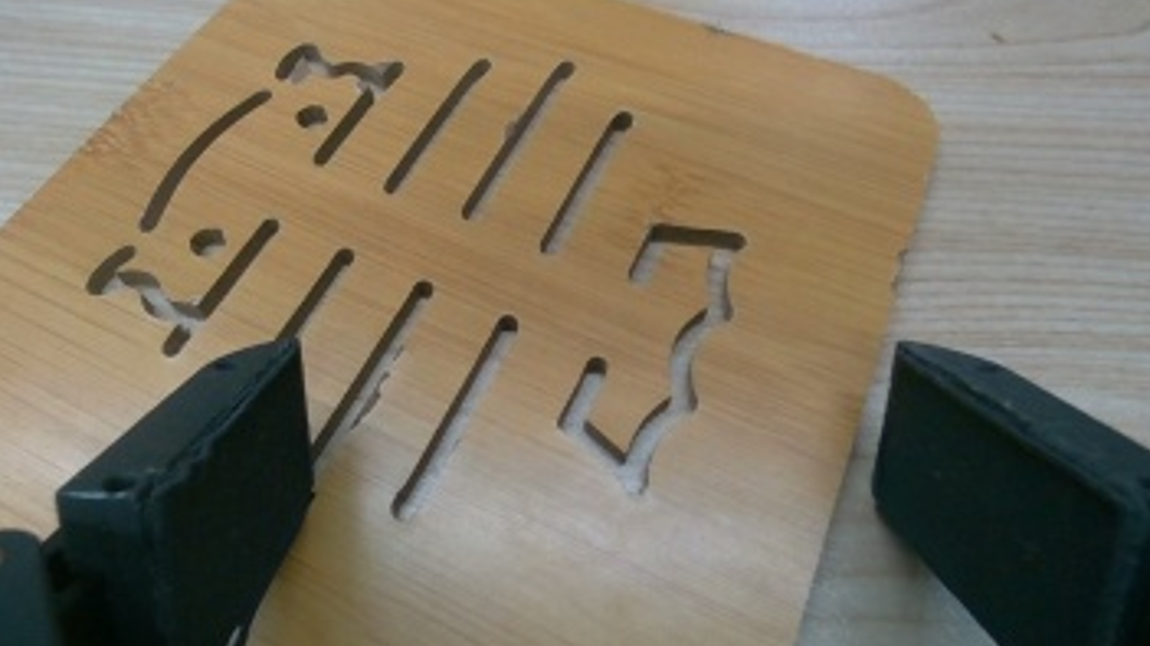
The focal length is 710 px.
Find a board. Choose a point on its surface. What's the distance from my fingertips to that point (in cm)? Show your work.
Where the fingertips would meet: at (587, 373), depth ≈ 11.2 cm
Board: at (470, 175), depth ≈ 12.8 cm
Forward = object depth - fingertip depth = 12.8 - 11.2 = 1.6 cm
Right of the fingertips ≈ -2.0 cm
Down from the fingertips ≈ -3.5 cm
Distance = sqrt(forward^2 + right^2 + down^2) = sqrt(1.6^2 + (-2.0)^2 + (-3.5)^2) = 4.3 cm
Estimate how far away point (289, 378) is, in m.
0.081
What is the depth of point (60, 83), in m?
0.144
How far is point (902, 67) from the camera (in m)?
0.141
